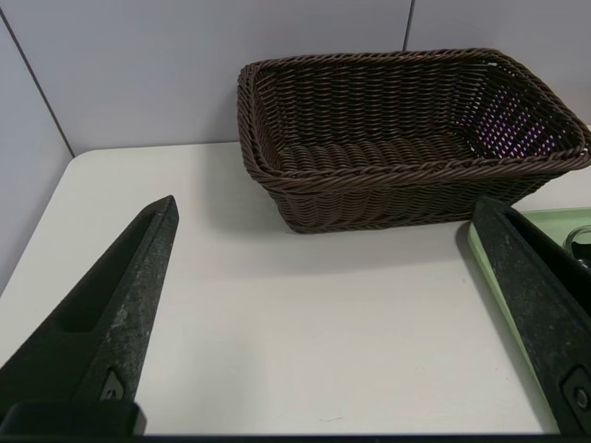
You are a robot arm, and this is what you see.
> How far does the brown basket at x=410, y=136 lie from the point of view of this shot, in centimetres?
The brown basket at x=410, y=136 sits about 48.6 cm away.
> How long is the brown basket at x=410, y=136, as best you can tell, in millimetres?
I'd guess 298 mm.
